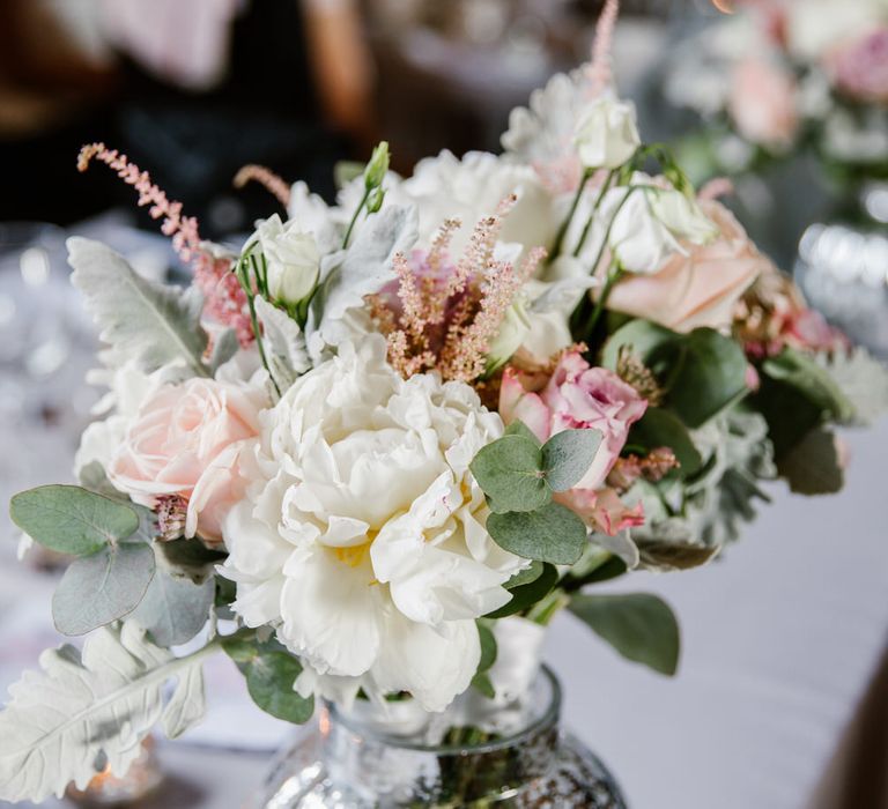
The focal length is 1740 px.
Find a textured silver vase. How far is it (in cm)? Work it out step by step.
Location: (445, 762)
Edges: (272, 769), (591, 755)
Size in the image = √((591 - 272)² + (769 - 755)²) = 319 px
Actual size ≈ 13.5 cm
Distance = focal length · actual size / size in the image = 1740 · 13.5 / 319 = 73.6 cm
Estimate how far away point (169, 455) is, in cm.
63.3
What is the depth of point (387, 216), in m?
0.638
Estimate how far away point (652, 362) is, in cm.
71.1
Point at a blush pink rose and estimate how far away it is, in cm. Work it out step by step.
Location: (190, 450)
Edges: (150, 506), (234, 384)
Size in the image = √((234 - 150)² + (506 - 384)²) = 148 px
Actual size ≈ 5.4 cm
Distance = focal length · actual size / size in the image = 1740 · 5.4 / 148 = 63.5 cm
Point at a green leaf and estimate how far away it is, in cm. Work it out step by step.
Location: (138, 309)
Edges: (67, 244), (206, 370)
Size in the image = √((206 - 67)² + (370 - 244)²) = 188 px
Actual size ≈ 7.3 cm
Distance = focal length · actual size / size in the image = 1740 · 7.3 / 188 = 67.6 cm
